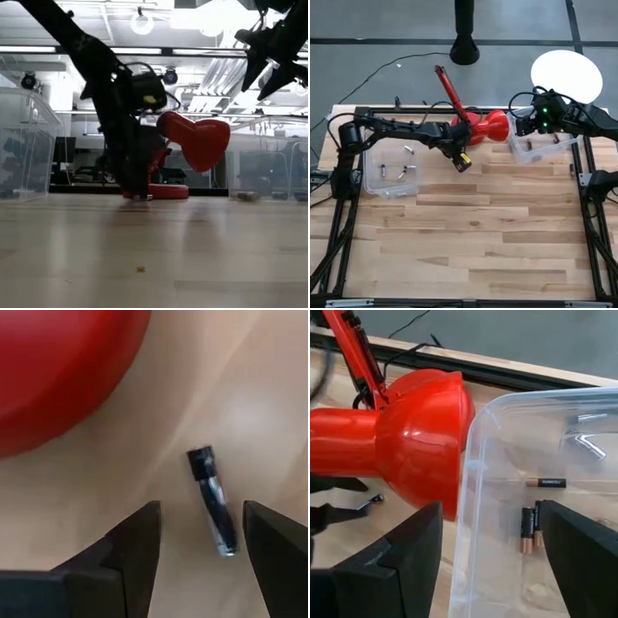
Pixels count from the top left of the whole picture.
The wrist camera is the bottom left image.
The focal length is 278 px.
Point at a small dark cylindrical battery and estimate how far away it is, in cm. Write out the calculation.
Position in the image: (214, 503)
Edges: (198, 448), (231, 556)
Apparent size = √((231 − 198)² + (556 − 448)²) = 113 px
True size ≈ 4.5 cm
Depth = focal length × true size / apparent size = 278 × 4.5 / 113 = 11.1 cm
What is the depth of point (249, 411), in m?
0.113
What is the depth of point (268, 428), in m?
0.114
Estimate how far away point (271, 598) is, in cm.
8.2
